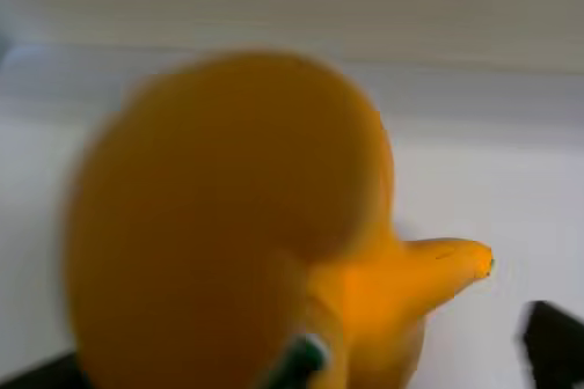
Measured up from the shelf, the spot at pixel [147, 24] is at 0.017 meters.
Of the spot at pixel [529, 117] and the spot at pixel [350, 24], the spot at pixel [529, 117] is lower.
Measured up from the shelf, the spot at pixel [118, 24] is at 0.017 meters.
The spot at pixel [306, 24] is 0.022 meters above the shelf.
